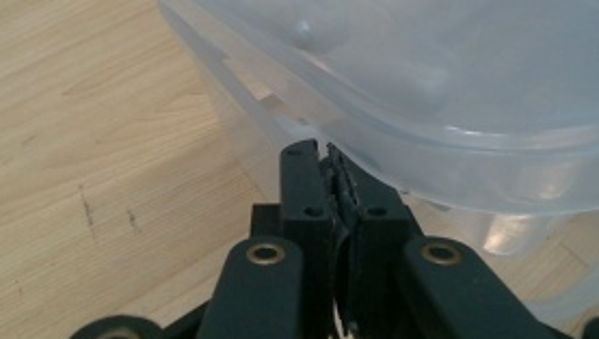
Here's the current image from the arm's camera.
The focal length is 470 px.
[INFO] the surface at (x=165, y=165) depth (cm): 26.4
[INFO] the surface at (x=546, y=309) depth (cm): 20.1
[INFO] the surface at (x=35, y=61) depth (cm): 32.5
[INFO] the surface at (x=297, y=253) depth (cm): 7.4
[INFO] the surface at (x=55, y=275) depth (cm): 23.2
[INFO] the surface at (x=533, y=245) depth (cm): 21.7
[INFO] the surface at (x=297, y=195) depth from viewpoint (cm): 8.9
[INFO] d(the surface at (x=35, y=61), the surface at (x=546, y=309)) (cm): 34.6
